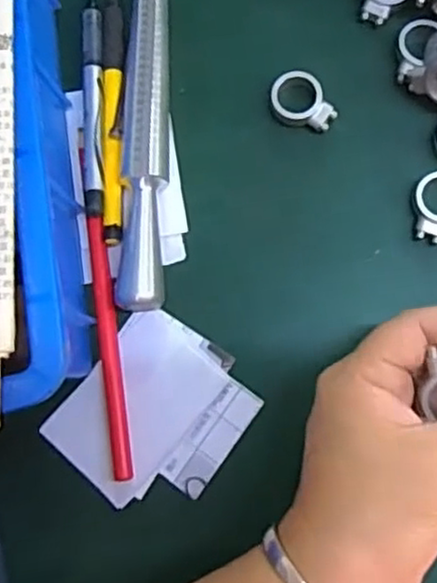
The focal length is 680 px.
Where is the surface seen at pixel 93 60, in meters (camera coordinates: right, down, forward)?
(-0.062, -0.116, 0.340)

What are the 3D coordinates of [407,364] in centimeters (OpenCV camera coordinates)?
(7.2, 2.8, 25.4)

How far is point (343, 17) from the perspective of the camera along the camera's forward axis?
343 mm

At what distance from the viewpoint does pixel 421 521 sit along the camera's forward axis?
0.748ft

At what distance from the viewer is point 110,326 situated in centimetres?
32.4

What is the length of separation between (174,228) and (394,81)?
0.438 ft

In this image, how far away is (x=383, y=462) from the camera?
0.757 feet

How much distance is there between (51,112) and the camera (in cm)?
32.8

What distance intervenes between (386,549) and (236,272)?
14.8 cm

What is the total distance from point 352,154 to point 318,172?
0.063 ft

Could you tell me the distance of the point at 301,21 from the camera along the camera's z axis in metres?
0.346

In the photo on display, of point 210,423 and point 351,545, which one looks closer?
point 351,545

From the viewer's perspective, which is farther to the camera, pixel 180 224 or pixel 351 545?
pixel 180 224

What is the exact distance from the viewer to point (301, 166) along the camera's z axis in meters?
0.333

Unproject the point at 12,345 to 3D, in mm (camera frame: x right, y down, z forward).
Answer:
(-69, 18, 237)

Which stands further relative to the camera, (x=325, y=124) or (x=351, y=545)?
(x=325, y=124)

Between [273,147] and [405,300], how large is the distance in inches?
3.93

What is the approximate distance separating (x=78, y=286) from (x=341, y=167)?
14.0 cm

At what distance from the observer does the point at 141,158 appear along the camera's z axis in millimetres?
321

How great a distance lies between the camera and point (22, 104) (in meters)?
0.252

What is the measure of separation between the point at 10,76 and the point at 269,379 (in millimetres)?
172
